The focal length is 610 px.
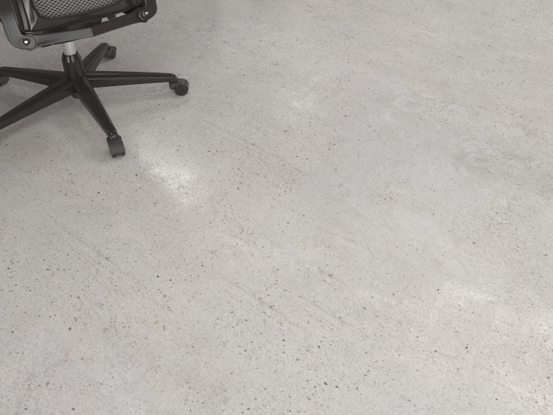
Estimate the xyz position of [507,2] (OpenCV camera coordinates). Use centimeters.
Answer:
(124, -110, 318)

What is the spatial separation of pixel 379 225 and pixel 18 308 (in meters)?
1.05

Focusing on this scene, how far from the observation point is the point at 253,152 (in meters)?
2.15

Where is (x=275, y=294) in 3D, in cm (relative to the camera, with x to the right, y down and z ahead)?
(0, 24, 167)

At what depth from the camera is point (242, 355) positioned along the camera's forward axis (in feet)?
4.99

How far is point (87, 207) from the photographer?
1.92 m

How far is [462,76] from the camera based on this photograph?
2.58 meters

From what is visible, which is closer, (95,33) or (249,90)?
(95,33)

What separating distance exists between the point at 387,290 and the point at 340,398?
1.20 feet

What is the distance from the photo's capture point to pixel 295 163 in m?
2.10

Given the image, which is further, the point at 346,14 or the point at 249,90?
the point at 346,14

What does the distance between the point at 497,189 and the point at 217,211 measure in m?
0.94

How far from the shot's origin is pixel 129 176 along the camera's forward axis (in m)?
2.04

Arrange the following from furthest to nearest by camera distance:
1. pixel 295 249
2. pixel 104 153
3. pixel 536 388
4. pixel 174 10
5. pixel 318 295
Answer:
pixel 174 10
pixel 104 153
pixel 295 249
pixel 318 295
pixel 536 388

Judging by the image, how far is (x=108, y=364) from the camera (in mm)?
1498

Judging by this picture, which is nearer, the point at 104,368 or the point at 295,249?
the point at 104,368

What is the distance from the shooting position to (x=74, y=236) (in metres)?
1.82

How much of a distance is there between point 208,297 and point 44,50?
1622 millimetres

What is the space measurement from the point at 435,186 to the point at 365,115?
0.47 m

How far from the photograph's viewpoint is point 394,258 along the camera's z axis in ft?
5.82

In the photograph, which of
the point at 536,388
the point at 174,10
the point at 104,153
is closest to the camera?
the point at 536,388

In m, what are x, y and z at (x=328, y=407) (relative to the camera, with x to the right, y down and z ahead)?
(0.12, 0.46, 1.42)

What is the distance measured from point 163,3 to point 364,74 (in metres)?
1.18
